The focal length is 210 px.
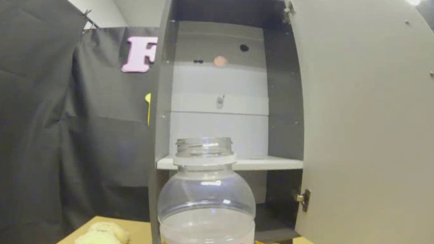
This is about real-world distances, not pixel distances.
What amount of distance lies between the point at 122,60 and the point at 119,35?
0.964 ft

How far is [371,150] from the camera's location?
26.4 cm

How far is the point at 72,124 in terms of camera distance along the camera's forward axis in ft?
3.209

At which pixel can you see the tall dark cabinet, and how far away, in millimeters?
(229, 100), 760 millimeters

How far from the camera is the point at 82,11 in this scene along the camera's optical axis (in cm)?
113.0

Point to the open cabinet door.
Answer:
(373,118)

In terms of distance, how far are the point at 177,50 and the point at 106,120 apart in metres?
0.647

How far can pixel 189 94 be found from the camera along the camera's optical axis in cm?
73.3

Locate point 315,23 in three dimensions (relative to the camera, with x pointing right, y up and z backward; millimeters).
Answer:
(253, 291, -412)

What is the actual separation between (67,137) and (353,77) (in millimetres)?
1325

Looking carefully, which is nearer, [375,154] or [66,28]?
[375,154]

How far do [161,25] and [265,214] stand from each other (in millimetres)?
696

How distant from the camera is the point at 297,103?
543 mm

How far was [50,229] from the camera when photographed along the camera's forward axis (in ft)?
2.117

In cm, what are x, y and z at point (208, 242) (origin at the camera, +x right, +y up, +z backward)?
(-0.3, -7.2, -8.8)

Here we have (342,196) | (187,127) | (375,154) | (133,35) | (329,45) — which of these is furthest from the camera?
(133,35)

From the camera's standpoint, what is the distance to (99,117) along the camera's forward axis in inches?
40.54

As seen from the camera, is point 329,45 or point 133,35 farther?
point 133,35

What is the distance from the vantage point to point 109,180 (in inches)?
39.43

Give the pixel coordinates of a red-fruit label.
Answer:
(207, 240)
